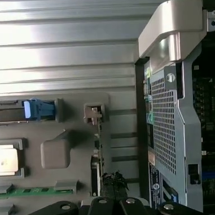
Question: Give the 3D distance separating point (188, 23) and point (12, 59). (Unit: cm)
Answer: 28.5 centimeters

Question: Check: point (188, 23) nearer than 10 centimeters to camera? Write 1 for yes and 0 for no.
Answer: 0

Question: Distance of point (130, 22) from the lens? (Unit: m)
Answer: 0.381 meters

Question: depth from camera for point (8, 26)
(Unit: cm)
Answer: 37.3 centimeters

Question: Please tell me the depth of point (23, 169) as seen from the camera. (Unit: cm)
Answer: 35.3 centimeters

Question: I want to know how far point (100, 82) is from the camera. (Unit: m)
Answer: 0.379 meters

